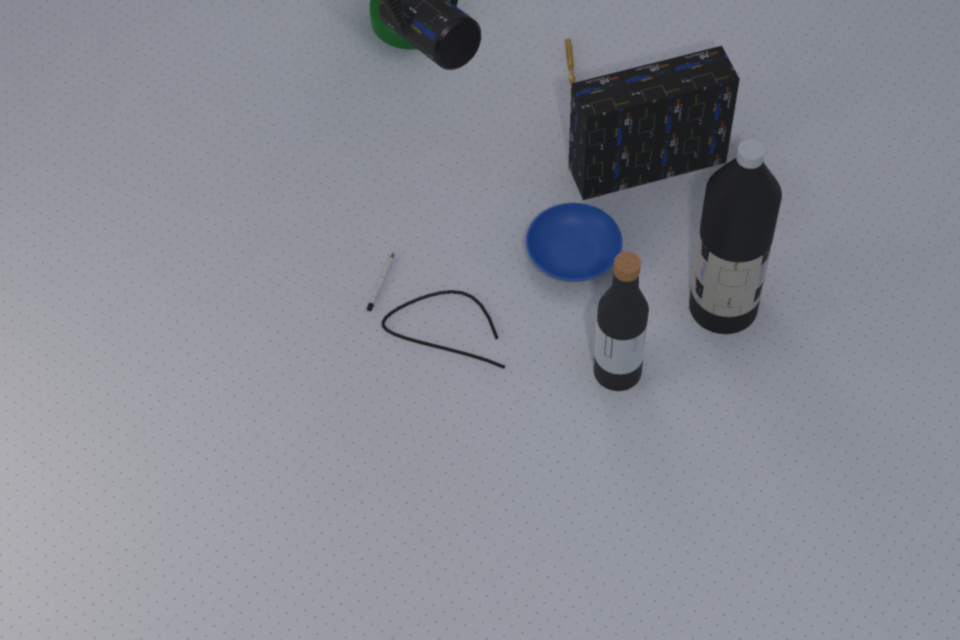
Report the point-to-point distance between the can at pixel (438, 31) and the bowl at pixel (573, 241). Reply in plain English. roughly 1.3 feet
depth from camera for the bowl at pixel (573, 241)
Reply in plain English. The bowl at pixel (573, 241) sits about 7.2 feet away.
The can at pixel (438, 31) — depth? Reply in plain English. 6.2 feet, roughly.
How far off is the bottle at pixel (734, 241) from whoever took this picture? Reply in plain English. About 6.4 feet.
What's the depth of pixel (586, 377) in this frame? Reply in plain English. Its depth is about 6.8 feet.
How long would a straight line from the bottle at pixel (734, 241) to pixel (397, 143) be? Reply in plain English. About 1.8 feet.
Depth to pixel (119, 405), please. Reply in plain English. Estimated at 6.8 feet.
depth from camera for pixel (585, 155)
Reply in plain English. 7.0 feet or so.
